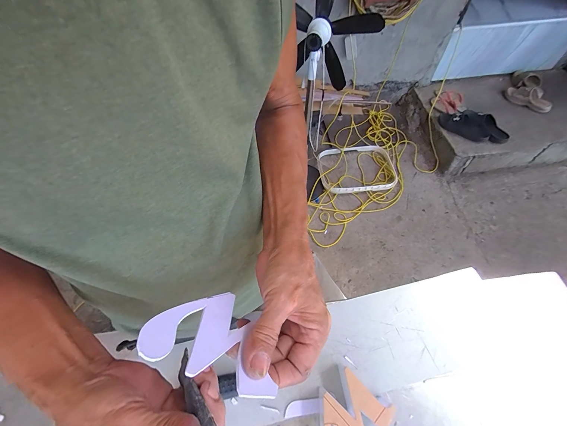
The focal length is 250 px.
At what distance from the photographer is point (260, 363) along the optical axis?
0.196 metres

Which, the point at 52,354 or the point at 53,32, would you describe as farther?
the point at 52,354

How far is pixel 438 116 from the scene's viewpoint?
1495 millimetres

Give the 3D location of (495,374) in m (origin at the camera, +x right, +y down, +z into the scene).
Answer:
(0.322, 0.245, 0.384)

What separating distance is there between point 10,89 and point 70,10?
5.0 centimetres

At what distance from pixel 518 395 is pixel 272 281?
44.0 centimetres

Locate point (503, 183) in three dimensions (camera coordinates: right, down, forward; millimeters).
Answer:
(1276, -172, 1468)

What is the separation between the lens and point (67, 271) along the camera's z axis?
238mm

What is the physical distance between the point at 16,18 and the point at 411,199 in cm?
157.4

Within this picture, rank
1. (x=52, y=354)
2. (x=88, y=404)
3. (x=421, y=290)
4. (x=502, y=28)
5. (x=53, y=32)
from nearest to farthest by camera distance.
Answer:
(x=53, y=32), (x=88, y=404), (x=52, y=354), (x=421, y=290), (x=502, y=28)

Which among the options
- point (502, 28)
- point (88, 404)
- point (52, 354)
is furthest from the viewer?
point (502, 28)

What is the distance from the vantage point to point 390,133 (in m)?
1.601

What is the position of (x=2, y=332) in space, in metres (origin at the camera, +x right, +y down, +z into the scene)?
(-0.259, 0.110, 0.233)

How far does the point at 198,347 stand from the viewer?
19.3cm

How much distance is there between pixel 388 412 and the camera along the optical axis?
0.337 m

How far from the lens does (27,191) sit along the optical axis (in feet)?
0.549

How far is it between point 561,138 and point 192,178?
2.192 metres

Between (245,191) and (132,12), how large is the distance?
0.593 ft

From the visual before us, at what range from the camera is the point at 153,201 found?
0.215 m

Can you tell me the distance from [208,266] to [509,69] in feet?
7.522

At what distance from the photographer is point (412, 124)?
1.630m

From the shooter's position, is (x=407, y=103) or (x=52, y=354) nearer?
(x=52, y=354)

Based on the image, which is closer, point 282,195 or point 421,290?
point 282,195
